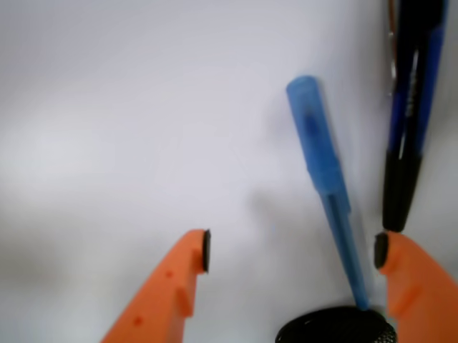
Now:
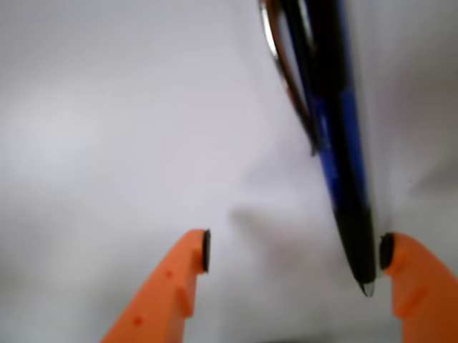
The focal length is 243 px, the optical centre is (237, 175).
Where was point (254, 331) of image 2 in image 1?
[307, 298]
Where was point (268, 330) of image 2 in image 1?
[320, 295]
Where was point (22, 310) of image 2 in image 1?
[83, 313]
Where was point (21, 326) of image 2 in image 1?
[81, 331]
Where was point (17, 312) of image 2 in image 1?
[78, 316]
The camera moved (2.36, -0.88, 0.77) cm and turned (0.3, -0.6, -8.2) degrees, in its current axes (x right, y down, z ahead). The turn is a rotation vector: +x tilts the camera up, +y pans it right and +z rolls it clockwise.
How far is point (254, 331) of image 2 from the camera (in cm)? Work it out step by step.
Match in image 1: (307, 298)
Lens distortion: small
Corrected for the turn = (307, 298) rotated by (-0.3, 0.6, 8.2) degrees = (291, 309)
Disparity in x = 291 - 254 = 37 px
Pixels from centre = 291 - 237 = 54 px
Depth = (focal length · move right - pixels from centre · move ahead) / disparity = (243 · 2.36 - 54 · 0.77) / 37 = (573.48 - 41.58) / 37 = 531.9 / 37 = 14.4 cm
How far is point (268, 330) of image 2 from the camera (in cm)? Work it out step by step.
Match in image 1: (320, 295)
Lens distortion: small
Corrected for the turn = (320, 295) rotated by (-0.3, 0.6, 8.2) degrees = (305, 308)
Disparity in x = 305 - 268 = 37 px
Pixels from centre = 305 - 237 = 68 px
Depth = (focal length · move right - pixels from centre · move ahead) / disparity = (243 · 2.36 - 68 · 0.77) / 37 = (573.48 - 52.36) / 37 = 521.12 / 37 = 14.1 cm
